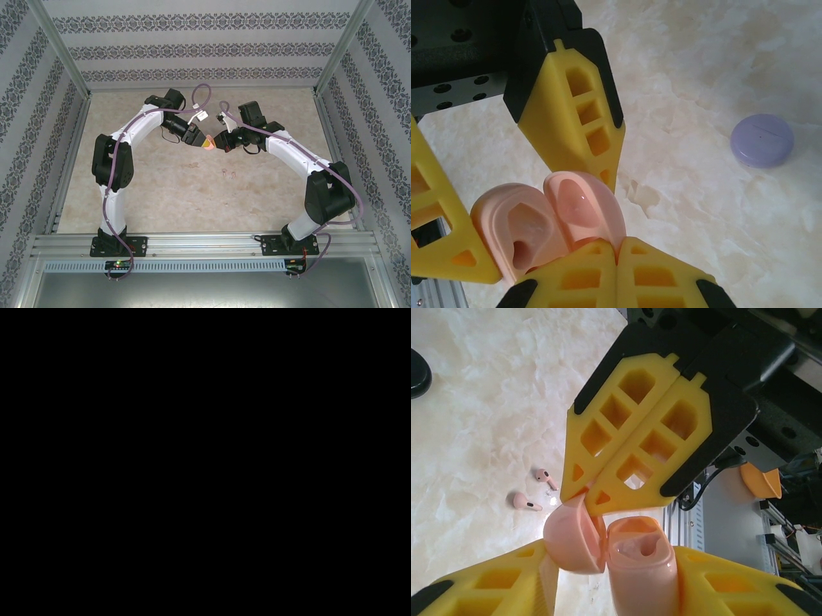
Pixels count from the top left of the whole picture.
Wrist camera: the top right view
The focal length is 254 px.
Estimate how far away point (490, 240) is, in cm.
7.1
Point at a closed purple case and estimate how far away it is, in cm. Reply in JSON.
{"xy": [761, 140], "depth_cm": 21.6}
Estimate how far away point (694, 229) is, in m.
0.238
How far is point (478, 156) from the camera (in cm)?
42.8
